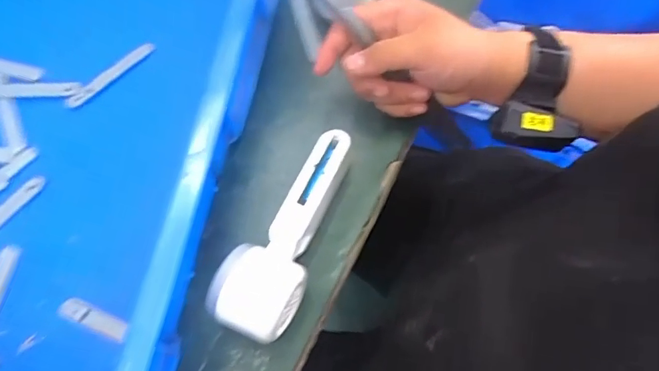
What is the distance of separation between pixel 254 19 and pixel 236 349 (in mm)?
296

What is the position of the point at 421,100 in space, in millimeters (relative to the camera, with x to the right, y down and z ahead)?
(76, -70, 383)

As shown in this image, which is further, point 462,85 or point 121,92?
point 121,92

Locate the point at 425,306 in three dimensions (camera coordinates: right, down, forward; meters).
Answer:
(0.083, 0.105, 0.404)

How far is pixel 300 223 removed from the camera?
1.170 feet

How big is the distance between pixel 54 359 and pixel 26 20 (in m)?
0.356

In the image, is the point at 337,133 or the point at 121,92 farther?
the point at 121,92

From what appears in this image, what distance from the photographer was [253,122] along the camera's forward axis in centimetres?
43.4

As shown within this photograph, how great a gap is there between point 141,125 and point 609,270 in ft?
1.302

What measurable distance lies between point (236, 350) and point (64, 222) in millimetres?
192

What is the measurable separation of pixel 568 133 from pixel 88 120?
0.425 meters

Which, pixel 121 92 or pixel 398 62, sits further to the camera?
pixel 121 92

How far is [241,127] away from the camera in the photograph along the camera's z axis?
1.389ft

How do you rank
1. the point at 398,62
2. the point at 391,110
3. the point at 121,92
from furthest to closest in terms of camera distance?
the point at 121,92, the point at 391,110, the point at 398,62

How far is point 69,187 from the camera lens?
1.366 ft

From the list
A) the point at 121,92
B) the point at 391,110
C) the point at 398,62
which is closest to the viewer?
the point at 398,62

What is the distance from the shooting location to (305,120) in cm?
43.2

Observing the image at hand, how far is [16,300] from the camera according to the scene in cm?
38.7

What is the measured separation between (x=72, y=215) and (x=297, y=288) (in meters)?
0.218

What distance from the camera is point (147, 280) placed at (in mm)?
392

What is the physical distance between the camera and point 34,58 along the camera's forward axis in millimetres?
510

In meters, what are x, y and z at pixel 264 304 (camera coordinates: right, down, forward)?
(-0.048, 0.087, 0.339)

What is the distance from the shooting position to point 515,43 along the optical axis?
379 mm
